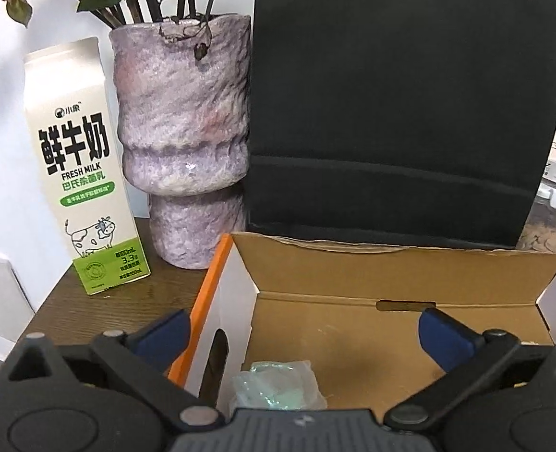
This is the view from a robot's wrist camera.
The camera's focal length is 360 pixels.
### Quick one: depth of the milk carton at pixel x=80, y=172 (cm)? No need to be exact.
~26 centimeters

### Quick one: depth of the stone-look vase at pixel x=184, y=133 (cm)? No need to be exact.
~26 centimeters

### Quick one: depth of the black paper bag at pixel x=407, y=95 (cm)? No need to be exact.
~24 centimeters

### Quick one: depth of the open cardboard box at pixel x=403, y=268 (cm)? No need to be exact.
~29 centimeters

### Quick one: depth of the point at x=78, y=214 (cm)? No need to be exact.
~28 centimeters

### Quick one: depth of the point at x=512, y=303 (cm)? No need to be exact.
~30 centimeters

